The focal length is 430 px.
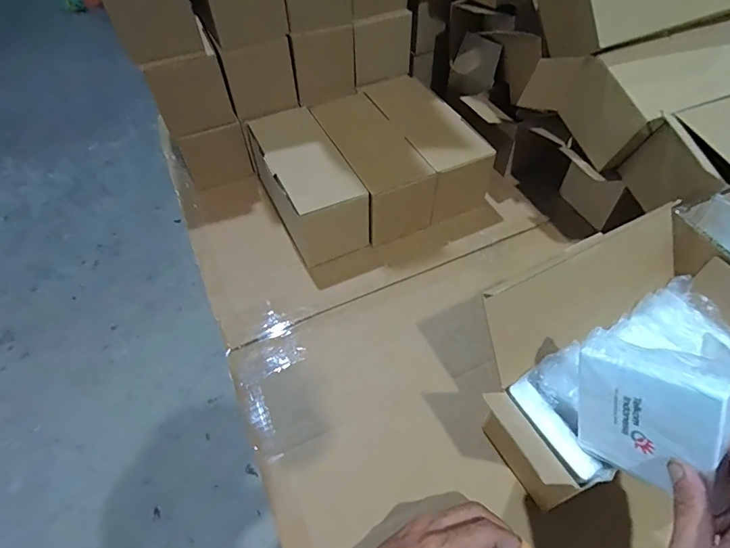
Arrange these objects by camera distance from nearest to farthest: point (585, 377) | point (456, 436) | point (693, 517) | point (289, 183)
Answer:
point (693, 517), point (585, 377), point (456, 436), point (289, 183)

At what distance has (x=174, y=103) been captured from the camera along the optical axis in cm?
58.8

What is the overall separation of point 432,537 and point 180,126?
0.597 meters

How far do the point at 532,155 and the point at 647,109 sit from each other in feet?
0.715

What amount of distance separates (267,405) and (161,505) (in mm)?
881

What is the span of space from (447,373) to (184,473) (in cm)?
96.3

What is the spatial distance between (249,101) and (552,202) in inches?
18.76

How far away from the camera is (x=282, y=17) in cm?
56.1

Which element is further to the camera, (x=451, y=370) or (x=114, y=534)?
(x=114, y=534)

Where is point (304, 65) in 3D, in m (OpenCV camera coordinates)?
(-0.087, -0.298, 0.617)

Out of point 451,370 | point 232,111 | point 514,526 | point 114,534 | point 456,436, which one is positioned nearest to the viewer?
point 514,526

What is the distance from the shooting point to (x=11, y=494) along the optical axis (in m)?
1.103

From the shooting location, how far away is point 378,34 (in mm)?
638

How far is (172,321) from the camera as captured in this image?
1449 mm

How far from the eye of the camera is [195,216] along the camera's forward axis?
2.147 feet

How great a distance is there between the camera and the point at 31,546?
102.6cm

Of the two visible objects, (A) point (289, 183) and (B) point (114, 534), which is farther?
(B) point (114, 534)

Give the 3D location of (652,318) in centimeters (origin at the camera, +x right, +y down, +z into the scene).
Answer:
(26.8, 4.2, 40.0)

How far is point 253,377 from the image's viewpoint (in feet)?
1.565

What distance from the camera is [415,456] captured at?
0.426 metres

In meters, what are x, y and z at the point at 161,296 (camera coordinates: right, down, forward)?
(-0.717, 0.080, 1.516)

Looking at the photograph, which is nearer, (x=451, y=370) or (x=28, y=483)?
(x=451, y=370)

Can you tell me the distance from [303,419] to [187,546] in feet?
2.759
